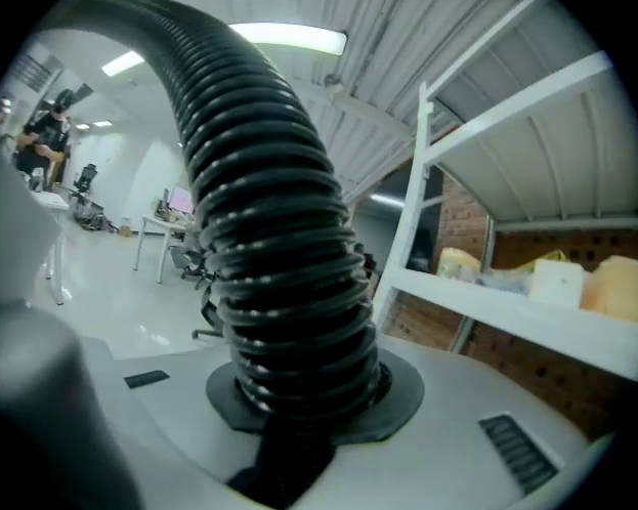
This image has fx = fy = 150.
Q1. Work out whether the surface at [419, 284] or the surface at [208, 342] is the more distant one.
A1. the surface at [208, 342]

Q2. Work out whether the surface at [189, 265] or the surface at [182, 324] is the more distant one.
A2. the surface at [189, 265]

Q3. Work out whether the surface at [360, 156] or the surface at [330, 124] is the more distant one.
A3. the surface at [360, 156]

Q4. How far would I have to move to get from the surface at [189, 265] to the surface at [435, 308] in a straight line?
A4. ~281.9 cm

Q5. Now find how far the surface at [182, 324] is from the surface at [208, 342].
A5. ~33.8 cm

